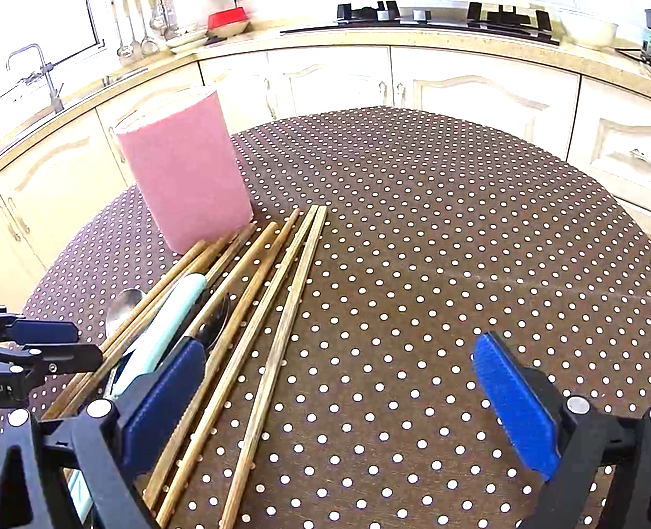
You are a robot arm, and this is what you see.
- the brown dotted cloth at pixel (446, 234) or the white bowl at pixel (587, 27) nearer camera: the brown dotted cloth
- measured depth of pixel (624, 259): 20.2 cm
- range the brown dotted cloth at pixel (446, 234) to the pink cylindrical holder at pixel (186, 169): 21.1 cm
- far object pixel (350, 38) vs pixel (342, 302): pixel (350, 38)
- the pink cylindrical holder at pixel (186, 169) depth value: 21.9 cm
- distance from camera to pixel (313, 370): 19.7 cm
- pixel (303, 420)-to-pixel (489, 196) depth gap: 11.7 cm
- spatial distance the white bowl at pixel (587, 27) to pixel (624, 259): 66.1 cm
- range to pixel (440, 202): 29.8 cm
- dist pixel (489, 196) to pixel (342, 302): 18.2 cm
